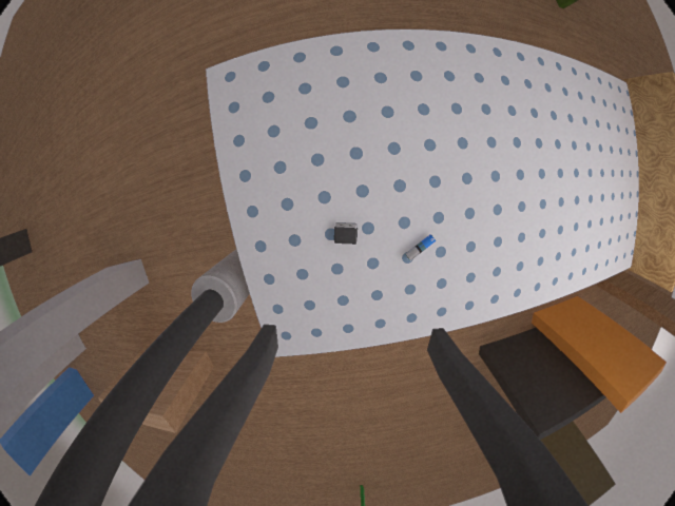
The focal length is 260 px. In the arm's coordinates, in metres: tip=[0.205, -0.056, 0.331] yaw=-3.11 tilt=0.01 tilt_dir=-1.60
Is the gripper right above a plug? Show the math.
Plug: pixel (345, 233)
Spot straight below the gripper: (345, 229)
Error right in the picture ≈ 0.000 m
Error up in the picture ≈ -0.006 m
Picture right, in the arm's axes = (cos(yaw), sin(yaw)) = (cos(-3.11), sin(-3.11)) = (-1.000, -0.032)
Picture up, in the arm's axes = (-sin(yaw), cos(yaw)) = (0.032, -1.000)
Move = error right × picture right + error up × picture up = 0.000 × (-1.000, -0.032) + (-0.006) × (0.032, -1.000) = (0.000, 0.006) m
Goal = tip + move = (0.205, -0.056) + (0.000, 0.006) = (0.205, -0.050) m
Distance to move = √(0.000² + 0.006²) = 0.006 m
Lined up (within 0.02 m)? 0.006 < 0.02, so yes
